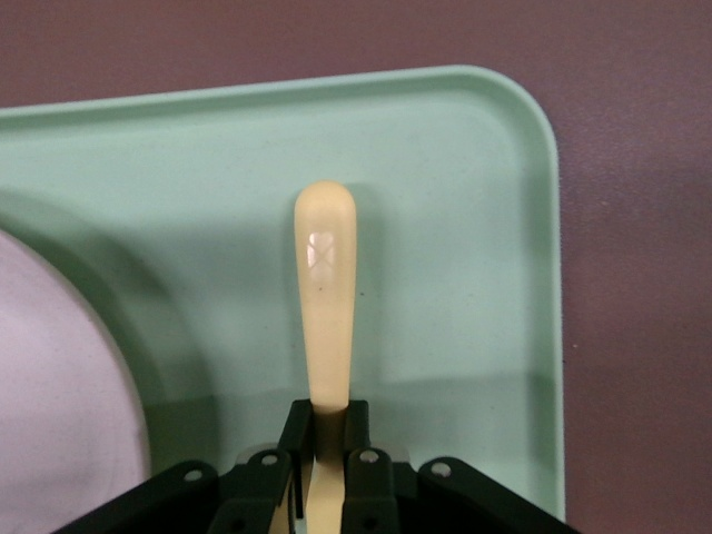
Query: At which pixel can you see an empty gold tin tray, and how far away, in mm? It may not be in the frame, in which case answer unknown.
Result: unknown
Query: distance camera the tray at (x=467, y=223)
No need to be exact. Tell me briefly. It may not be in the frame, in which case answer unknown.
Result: 156mm, roughly.
